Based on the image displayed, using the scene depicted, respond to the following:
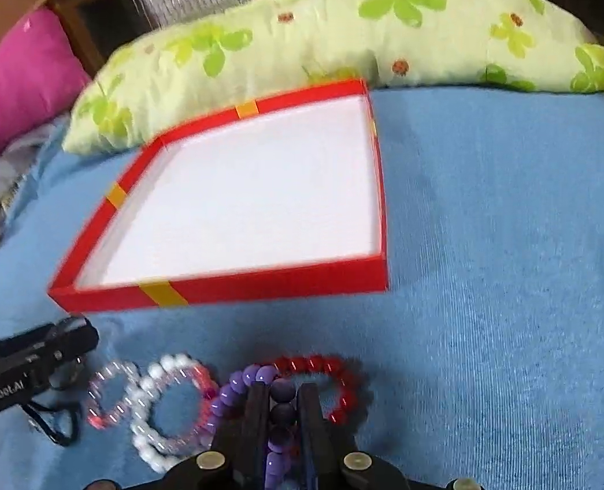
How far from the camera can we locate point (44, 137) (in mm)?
667

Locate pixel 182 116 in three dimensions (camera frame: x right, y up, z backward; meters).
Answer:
(-0.152, 0.174, -0.429)

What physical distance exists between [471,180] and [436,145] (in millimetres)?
57

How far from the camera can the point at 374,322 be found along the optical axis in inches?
7.08

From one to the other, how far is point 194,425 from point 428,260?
160 mm

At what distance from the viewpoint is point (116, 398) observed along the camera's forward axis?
0.19m

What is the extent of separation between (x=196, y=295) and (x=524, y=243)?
0.21 meters

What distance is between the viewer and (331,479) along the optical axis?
0.06m

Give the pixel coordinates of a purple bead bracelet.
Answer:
(240, 388)

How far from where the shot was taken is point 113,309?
0.24 meters

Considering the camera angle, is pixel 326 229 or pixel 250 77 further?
pixel 250 77

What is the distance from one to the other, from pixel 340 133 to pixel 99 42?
94.5 centimetres

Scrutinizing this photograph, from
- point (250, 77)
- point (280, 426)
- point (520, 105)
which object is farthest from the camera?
point (250, 77)

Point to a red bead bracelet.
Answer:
(330, 371)

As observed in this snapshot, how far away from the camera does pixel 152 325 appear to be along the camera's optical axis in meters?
0.22

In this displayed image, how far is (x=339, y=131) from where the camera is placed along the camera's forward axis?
326mm

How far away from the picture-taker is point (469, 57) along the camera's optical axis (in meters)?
0.32

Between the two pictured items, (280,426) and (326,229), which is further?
(326,229)

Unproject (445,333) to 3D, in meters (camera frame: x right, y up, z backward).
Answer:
(0.073, -0.042, -0.164)
